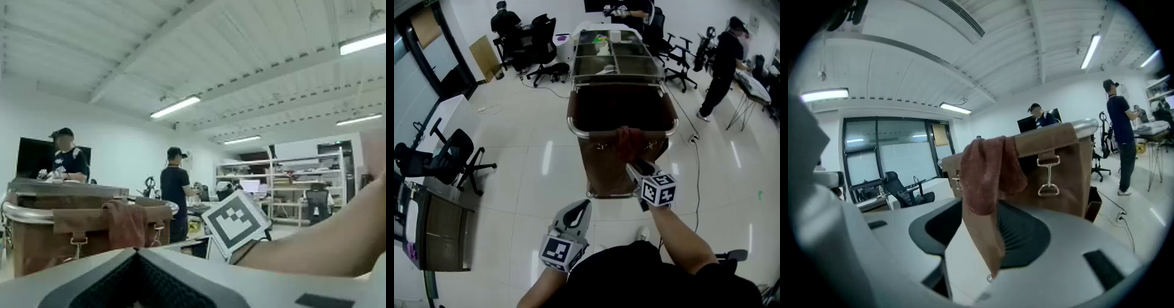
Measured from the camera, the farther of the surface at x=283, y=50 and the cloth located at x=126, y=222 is the surface at x=283, y=50.
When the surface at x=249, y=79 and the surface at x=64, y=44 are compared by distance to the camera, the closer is the surface at x=64, y=44.
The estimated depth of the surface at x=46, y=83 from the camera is 8.4 feet.
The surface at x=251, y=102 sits 13.4 feet from the camera.
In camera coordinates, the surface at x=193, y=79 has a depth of 10.5 feet.
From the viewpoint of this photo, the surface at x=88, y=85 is 9.8 feet away.
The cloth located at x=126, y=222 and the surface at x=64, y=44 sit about 9.0 feet from each other.
